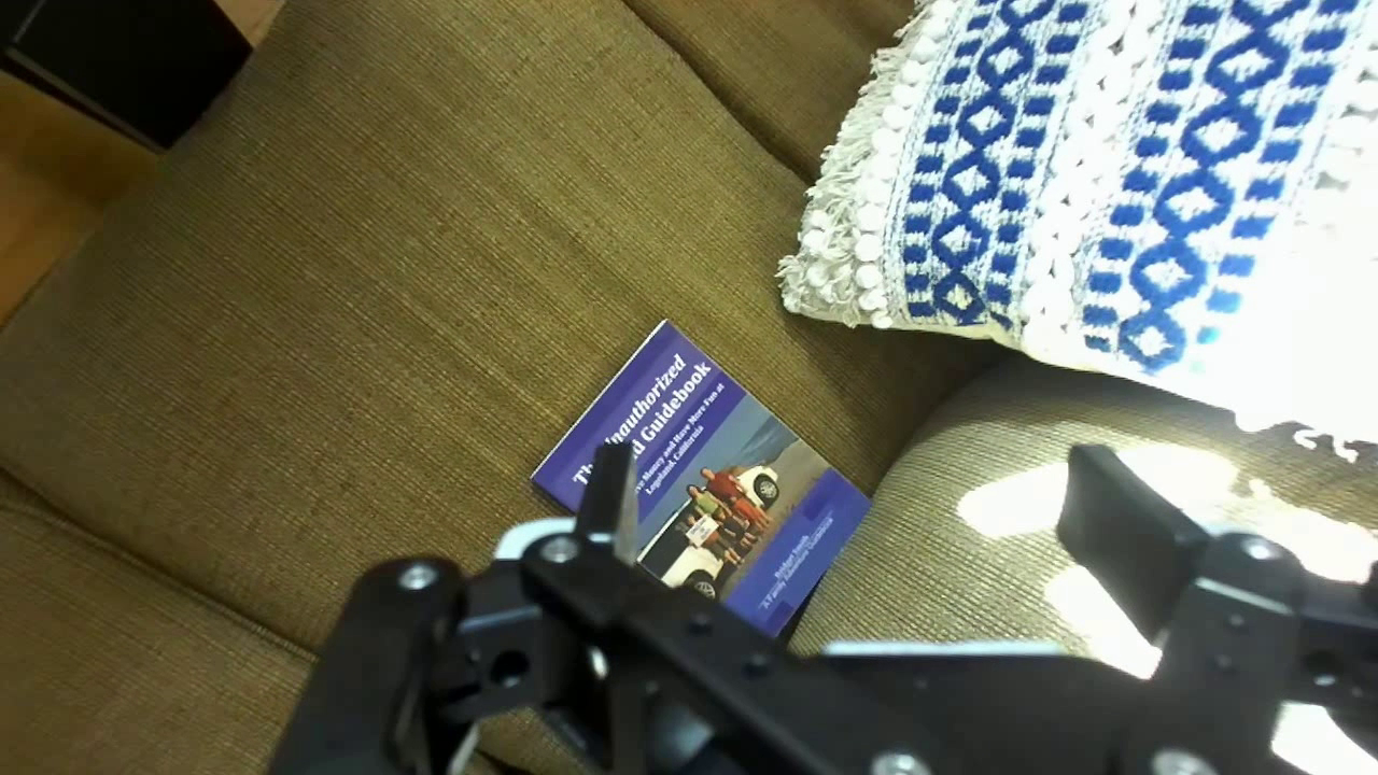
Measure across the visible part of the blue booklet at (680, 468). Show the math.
Physical size ≈ 22.8 cm
Endpoints: (597, 398), (816, 583)
Size in pixels = sqrt((816 - 597)^2 + (583 - 398)^2) = 287 px
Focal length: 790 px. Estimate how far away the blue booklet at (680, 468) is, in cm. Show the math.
Distance from the camera = focal length * physical size / size in pixels = 790 * 22.8 / 287 = 62.8 cm
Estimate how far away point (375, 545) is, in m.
0.57
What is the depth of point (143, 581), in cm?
54.4
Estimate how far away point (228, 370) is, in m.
0.54
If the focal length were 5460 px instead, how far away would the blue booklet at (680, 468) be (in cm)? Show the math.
Distance from the camera = focal length * physical size / size in pixels = 5460 * 22.8 / 287 = 433.8 cm
